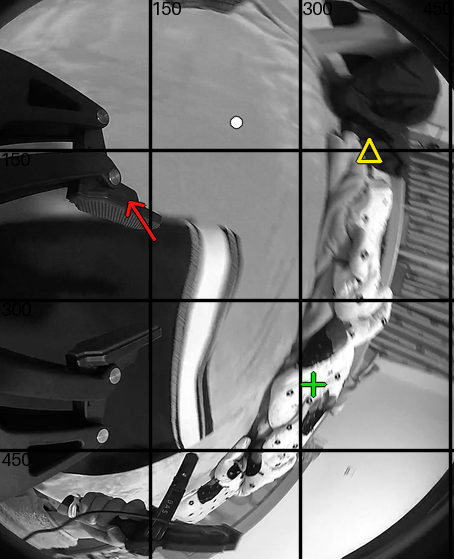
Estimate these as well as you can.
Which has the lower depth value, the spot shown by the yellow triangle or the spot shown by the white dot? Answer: the spot shown by the white dot
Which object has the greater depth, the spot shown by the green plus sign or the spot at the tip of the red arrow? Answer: the spot shown by the green plus sign
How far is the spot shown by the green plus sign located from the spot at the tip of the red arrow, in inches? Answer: 30.8 inches
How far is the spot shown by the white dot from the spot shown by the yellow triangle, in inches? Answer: 25.9 inches
